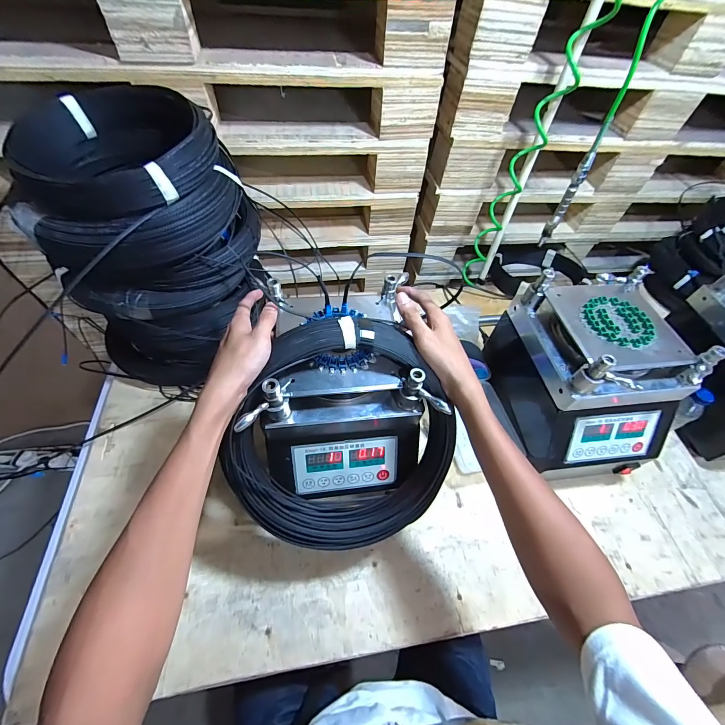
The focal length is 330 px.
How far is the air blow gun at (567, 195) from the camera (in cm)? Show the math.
Edge pixels: (594, 151), (539, 246)
True size ≈ 22.6 cm
Size in pixels = √((594 − 539)² + (246 − 151)²) = 110 px
Distance = focal length × true size ÷ size in pixels = 330 × 22.6 ÷ 110 = 67.8 cm
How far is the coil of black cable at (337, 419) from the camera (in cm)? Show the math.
Edge pixels: (219, 447), (454, 447)
True size ≈ 31.5 cm
Size in pixels = 454 − 219 = 235 px
Distance = focal length × true size ÷ size in pixels = 330 × 31.5 ÷ 235 = 44.2 cm
